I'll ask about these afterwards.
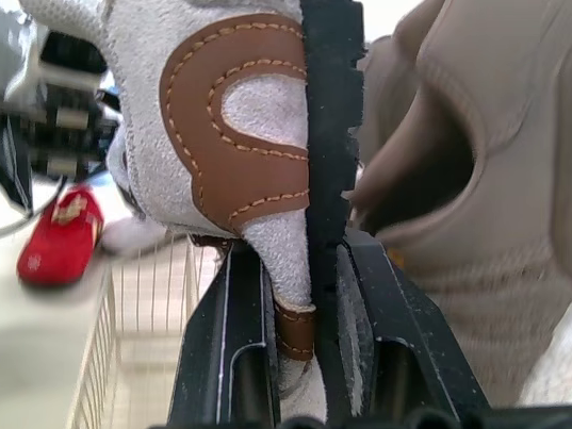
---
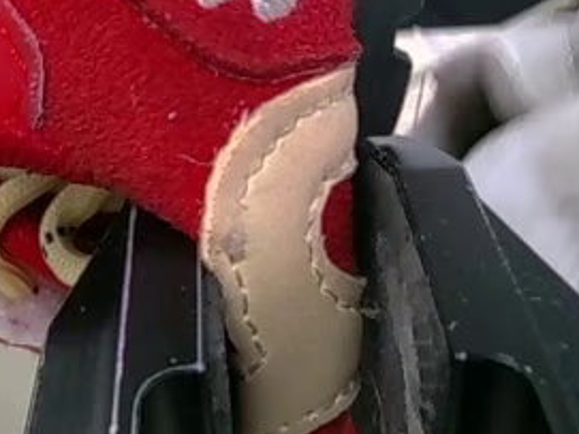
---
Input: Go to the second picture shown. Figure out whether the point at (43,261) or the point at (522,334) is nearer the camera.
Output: The point at (522,334).
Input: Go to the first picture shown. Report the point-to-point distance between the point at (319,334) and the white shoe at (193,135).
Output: 4.6 centimeters.
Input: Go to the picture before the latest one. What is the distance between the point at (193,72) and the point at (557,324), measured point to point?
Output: 11.3 centimeters.
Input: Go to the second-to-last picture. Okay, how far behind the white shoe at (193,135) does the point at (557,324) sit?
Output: 4.6 centimeters.
